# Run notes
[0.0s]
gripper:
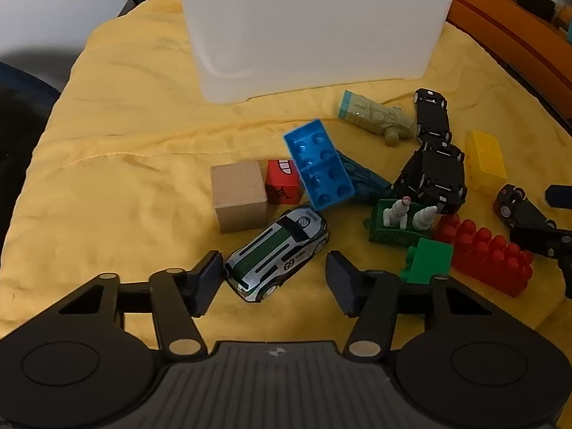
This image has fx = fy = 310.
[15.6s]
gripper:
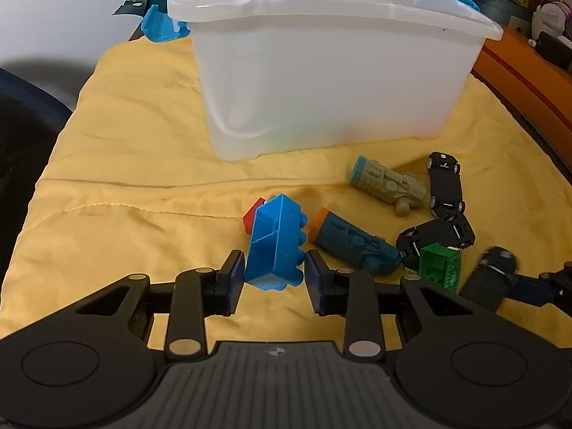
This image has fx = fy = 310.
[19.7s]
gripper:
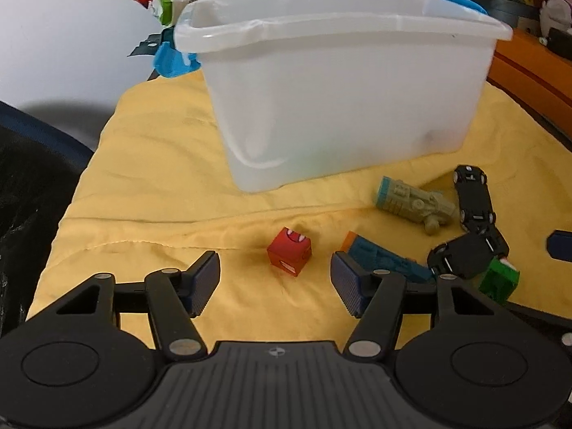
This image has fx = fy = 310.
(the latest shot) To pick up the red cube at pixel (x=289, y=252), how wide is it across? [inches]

1.1 inches.

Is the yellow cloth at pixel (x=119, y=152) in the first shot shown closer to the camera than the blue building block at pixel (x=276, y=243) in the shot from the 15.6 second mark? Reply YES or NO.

NO.

